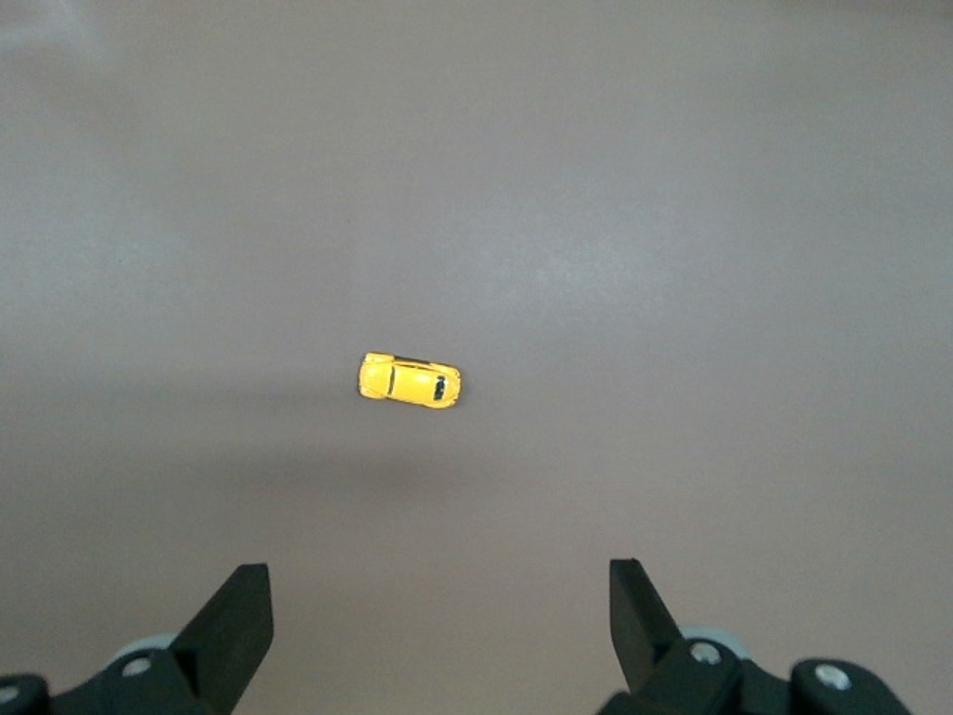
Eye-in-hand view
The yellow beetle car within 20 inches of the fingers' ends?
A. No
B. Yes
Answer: B
